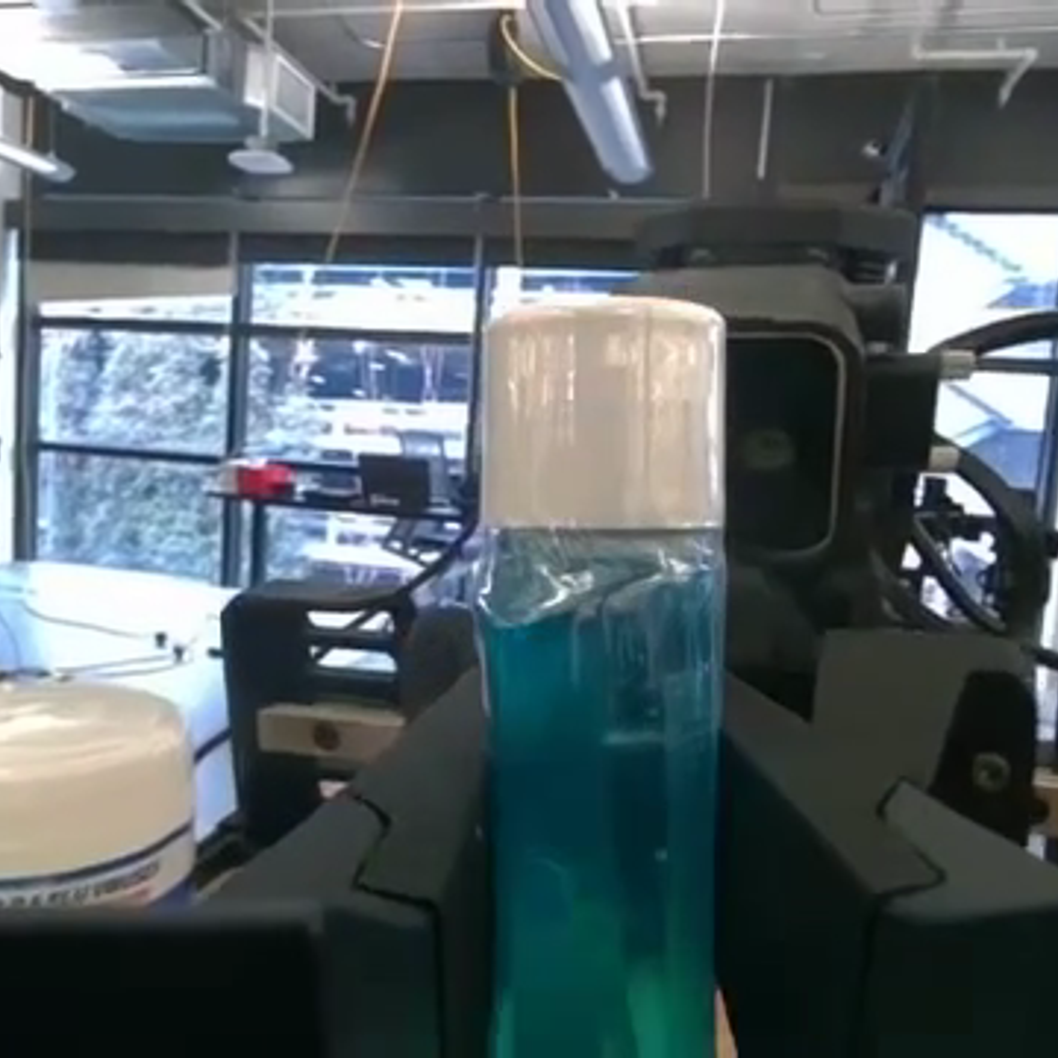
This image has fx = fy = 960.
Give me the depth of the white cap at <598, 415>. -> The camera is 8.6 cm from the white cap at <598, 415>.
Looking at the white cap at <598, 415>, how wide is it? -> It measures about 2.3 cm.
